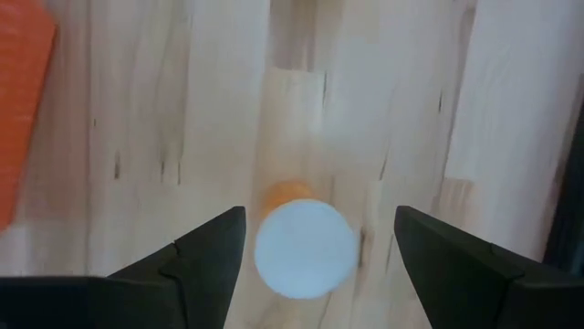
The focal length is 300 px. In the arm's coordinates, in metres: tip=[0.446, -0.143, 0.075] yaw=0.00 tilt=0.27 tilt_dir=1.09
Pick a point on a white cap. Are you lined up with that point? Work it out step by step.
White cap: pixel (307, 238)
Spot straight below the gripper: (312, 204)
Error right in the picture: about -0.002 m
Error up in the picture: about -0.015 m
Picture right, in the arm's axes = (cos(yaw), sin(yaw)) = (cos(0.00), sin(0.00)) = (1.000, 0.000)
Picture up, in the arm's axes = (-sin(yaw), cos(yaw)) = (0.000, 1.000)
Move = error right * picture right + error up * picture up = -0.002 * (1.000, 0.000) + (-0.015) * (0.000, 1.000) = (-0.002, -0.015) m
New position = tip + move = (0.446, -0.143) + (-0.002, -0.015) = (0.444, -0.158) m
Length of the move = sqrt((-0.002)^2 + (-0.015)^2) = 0.015 m
Lined up (within 0.02 m)? 0.015 < 0.02, so yes
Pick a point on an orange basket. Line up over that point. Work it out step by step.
Orange basket: pixel (27, 24)
Spot straight below the gripper: (312, 204)
Error right in the picture: about -0.126 m
Error up in the picture: about 0.079 m
Picture right, in the arm's axes = (cos(yaw), sin(yaw)) = (cos(0.00), sin(0.00)) = (1.000, 0.000)
Picture up, in the arm's axes = (-sin(yaw), cos(yaw)) = (0.000, 1.000)
Move = error right * picture right + error up * picture up = -0.126 * (1.000, 0.000) + 0.079 * (0.000, 1.000) = (-0.126, 0.079) m
New position = tip + move = (0.446, -0.143) + (-0.126, 0.079) = (0.320, -0.064) m
Length of the move = sqrt((-0.126)^2 + 0.079^2) = 0.149 m
Lined up before the move (within 0.02 m)? 0.149 >= 0.02, so no
